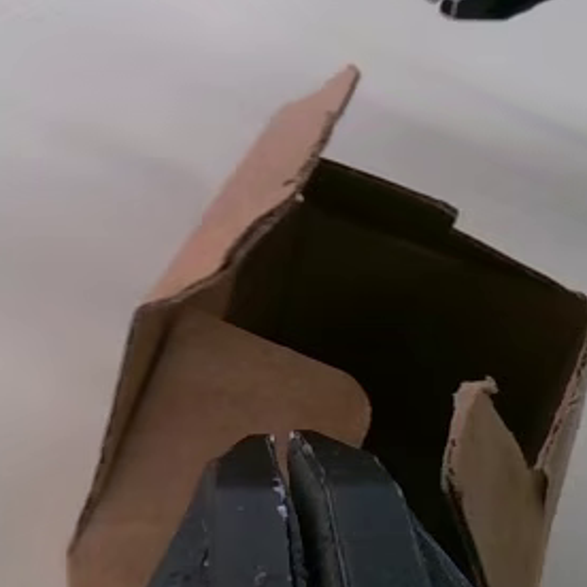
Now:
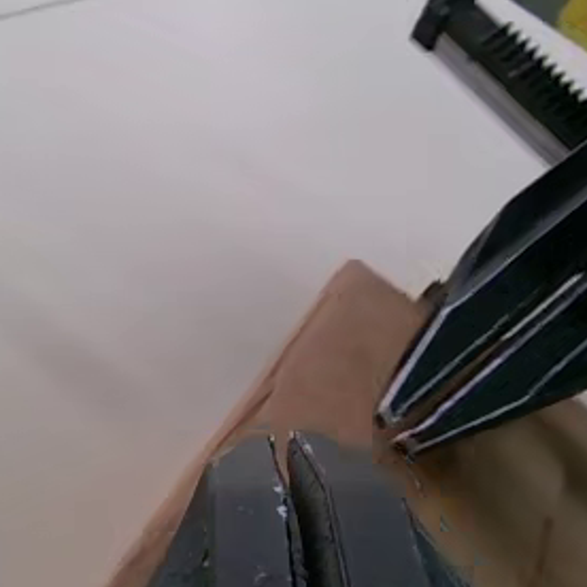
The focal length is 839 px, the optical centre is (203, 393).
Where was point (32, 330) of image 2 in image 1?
[77, 325]
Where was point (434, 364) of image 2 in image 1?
moved
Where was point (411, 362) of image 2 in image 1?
moved
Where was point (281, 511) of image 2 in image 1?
on the gripper
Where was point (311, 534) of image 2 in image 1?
on the gripper
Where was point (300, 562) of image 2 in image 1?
on the gripper
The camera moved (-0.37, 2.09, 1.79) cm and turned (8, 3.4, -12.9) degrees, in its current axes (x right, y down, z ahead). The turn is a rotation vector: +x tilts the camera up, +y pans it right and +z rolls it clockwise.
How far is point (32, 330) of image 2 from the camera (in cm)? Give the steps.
Match in image 1: (77, 325)
Lens distortion: small
Corrected for the turn = (77, 325) rotated by (-8, -3.4, 12.9) degrees = (32, 409)
Disparity in y = 409 - 330 = 79 px
Pixels from centre = 409 - 393 = 16 px
Depth = (focal length * move down - pixels from centre * move ahead) / disparity = (839 * 2.09 - 16 * 1.79) / 79 = (1753.51 - 28.64) / 79 = 1724.87 / 79 = 21.8 cm
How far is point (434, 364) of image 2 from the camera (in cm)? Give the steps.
Match in image 1: it moved, so can't triangulate
Depth by eye ~ 12.3 cm
